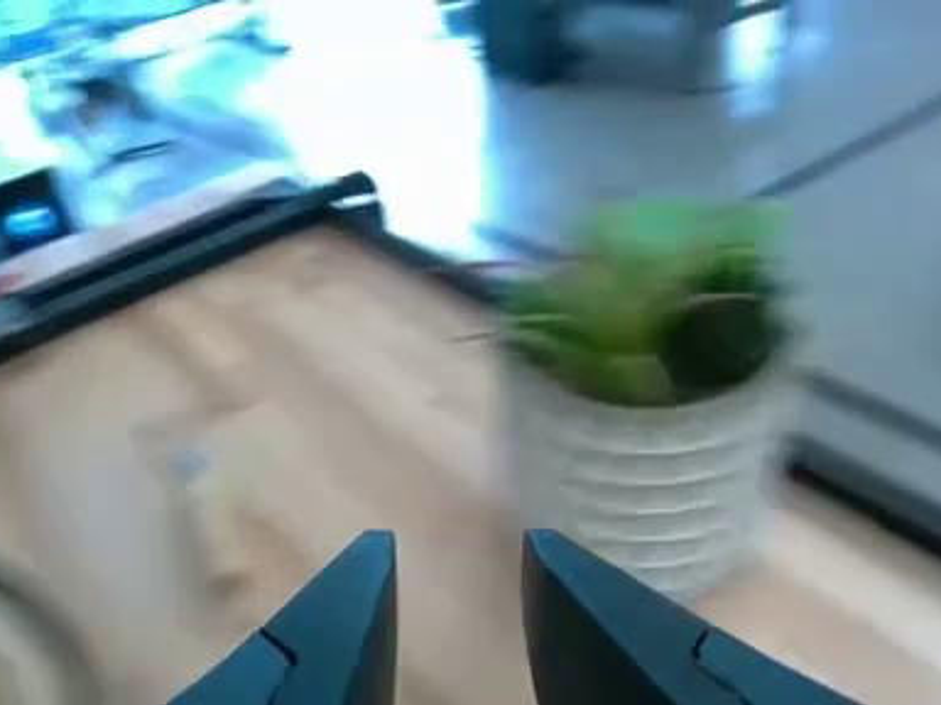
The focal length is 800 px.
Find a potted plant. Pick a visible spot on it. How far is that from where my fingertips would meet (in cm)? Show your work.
Where the fingertips would meet: at (474, 568), depth ≈ 10.9 cm
Potted plant: at (650, 378), depth ≈ 30.5 cm
Ahead = object depth − fingertip depth = 30.5 − 10.9 = 19.6 cm
Right of the fingertips ≈ 8.7 cm
Down from the fingertips ≈ -3.9 cm
Total distance = √(ahead² + right² + down²) = √(19.6² + 8.7² + (-3.9)²) = 21.8 cm
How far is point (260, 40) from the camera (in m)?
4.214
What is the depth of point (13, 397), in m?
0.593
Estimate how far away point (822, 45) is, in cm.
330.6
